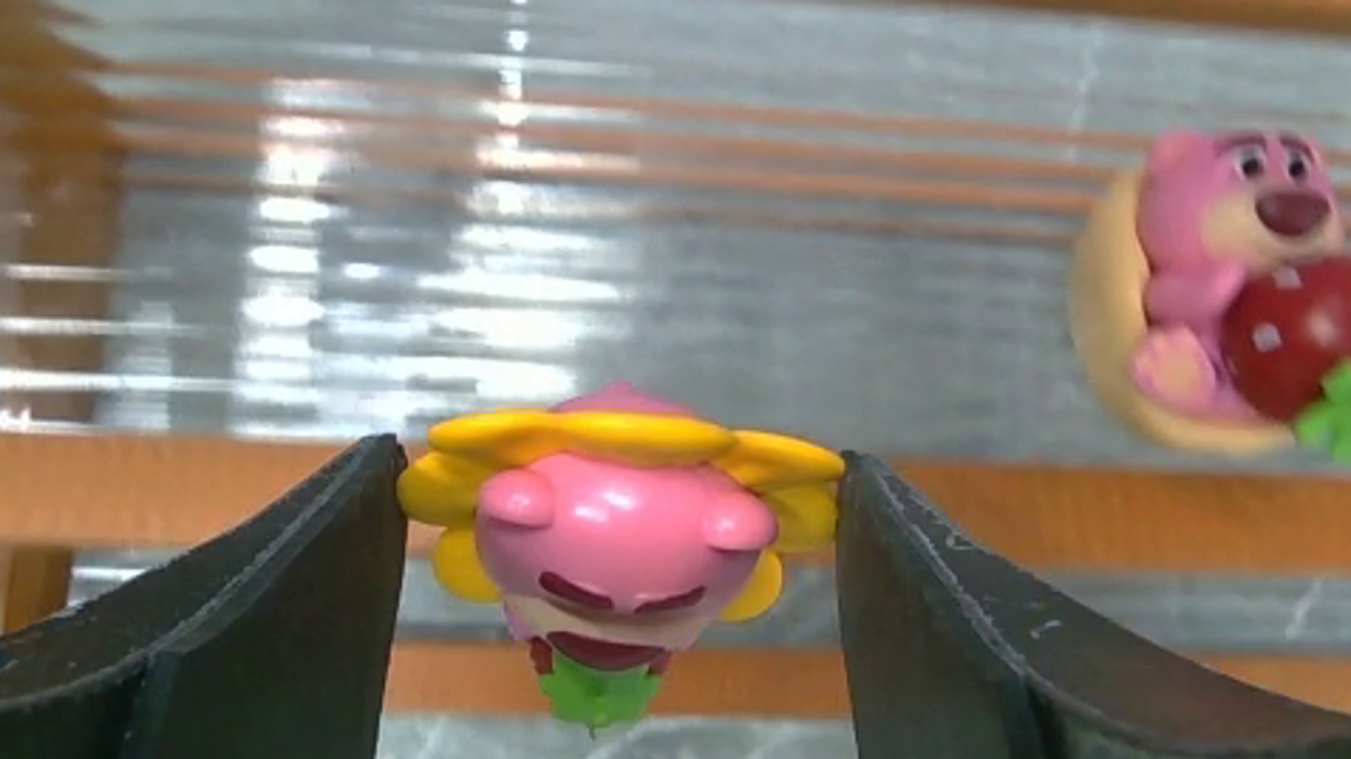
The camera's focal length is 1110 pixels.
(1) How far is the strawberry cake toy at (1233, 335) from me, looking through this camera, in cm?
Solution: around 18.8 centimetres
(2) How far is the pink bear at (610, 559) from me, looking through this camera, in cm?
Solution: around 13.1 centimetres
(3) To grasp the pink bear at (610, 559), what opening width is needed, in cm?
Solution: around 3.4 centimetres
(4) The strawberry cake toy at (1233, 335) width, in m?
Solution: around 0.049 metres
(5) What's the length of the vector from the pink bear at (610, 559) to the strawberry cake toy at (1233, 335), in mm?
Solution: around 121 millimetres
